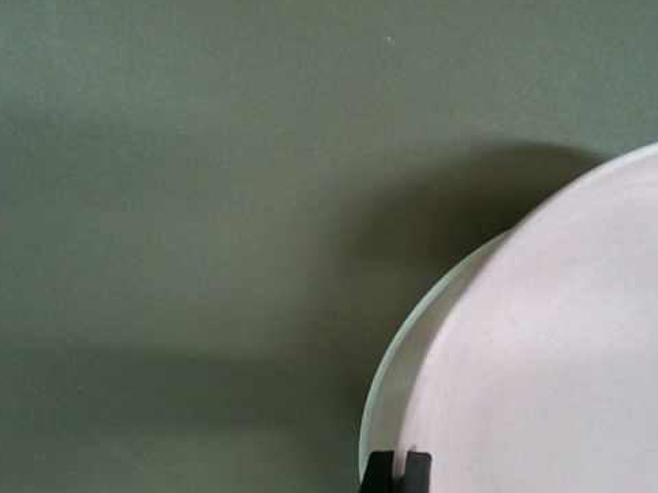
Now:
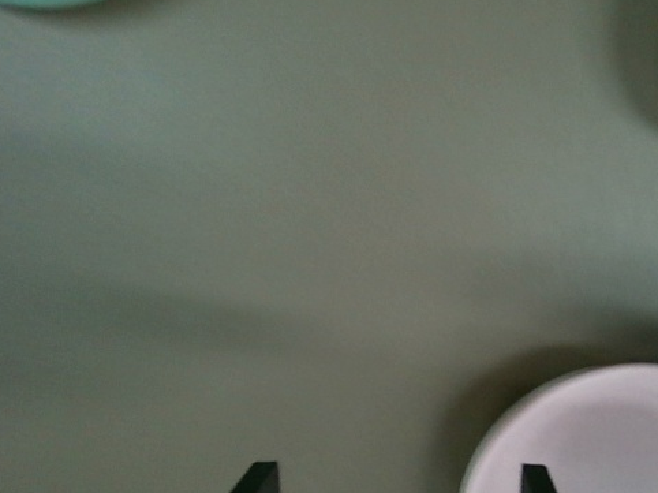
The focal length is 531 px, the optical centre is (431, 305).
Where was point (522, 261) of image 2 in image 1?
[425, 34]
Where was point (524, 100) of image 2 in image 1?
out of view
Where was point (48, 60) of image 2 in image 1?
out of view
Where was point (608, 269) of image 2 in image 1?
[576, 47]
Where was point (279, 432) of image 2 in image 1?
[36, 371]
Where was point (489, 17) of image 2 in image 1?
out of view
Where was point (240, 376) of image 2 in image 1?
out of view
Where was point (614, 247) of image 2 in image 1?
[585, 5]
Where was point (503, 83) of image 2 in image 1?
out of view
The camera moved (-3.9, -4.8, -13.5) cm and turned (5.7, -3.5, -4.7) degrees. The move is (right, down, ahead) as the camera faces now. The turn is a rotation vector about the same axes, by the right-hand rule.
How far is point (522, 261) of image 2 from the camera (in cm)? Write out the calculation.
In image 1: (425, 34)
Lens distortion: small
Corrected for the turn = (425, 34) rotated by (-5.7, 3.5, 4.7) degrees = (476, 99)
Shift in y = 99 - 261 = -162 px
Pixels from centre = 99 - 305 = -206 px
Depth = (focal length · move down - pixels from centre · move ahead) / shift = (531 · (-4.8) - (-206) · (-13.5)) / (-162) = (-2548.8 - 2781) / (-162) = -5329.8 / (-162) = 32.9 cm
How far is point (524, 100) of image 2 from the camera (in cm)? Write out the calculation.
In image 1: out of view, so can't triangulate
Depth ≈ 30.6 cm
